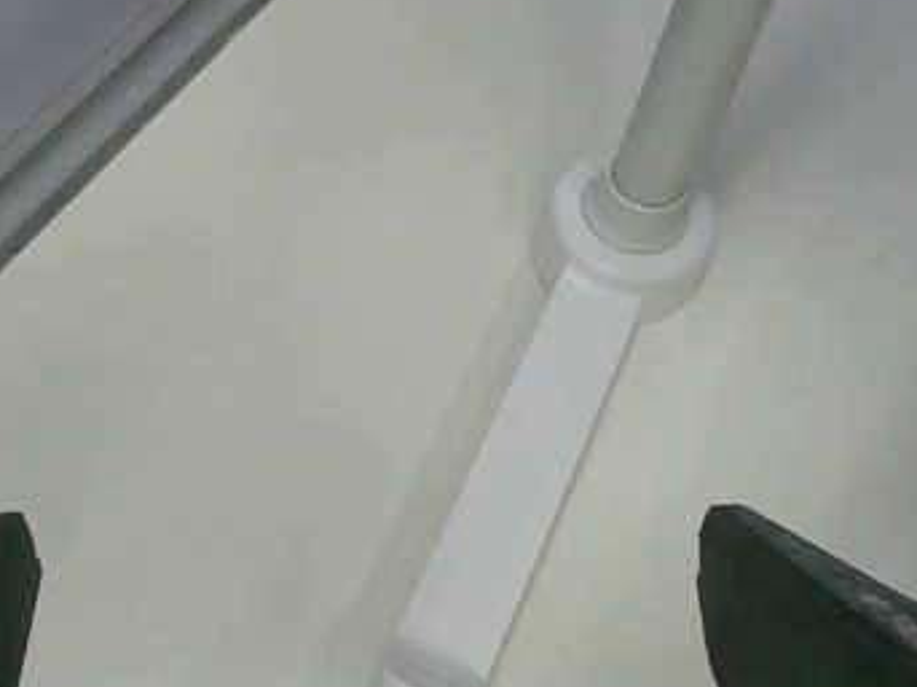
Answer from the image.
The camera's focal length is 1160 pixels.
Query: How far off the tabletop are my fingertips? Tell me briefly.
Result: To bring its tips level with the tabletop, the hand must descend 19.8 cm.
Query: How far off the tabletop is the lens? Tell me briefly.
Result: The camera is 34.0 cm above the tabletop.
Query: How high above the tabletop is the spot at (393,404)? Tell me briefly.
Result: Measured up from the tabletop, the spot at (393,404) is at 0.0 cm.
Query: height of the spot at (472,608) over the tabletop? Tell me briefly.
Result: Relative to the tabletop, the height of the spot at (472,608) is 1.8 cm.
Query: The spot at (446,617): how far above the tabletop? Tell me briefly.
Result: Measured up from the tabletop, the spot at (446,617) is at 1.9 cm.
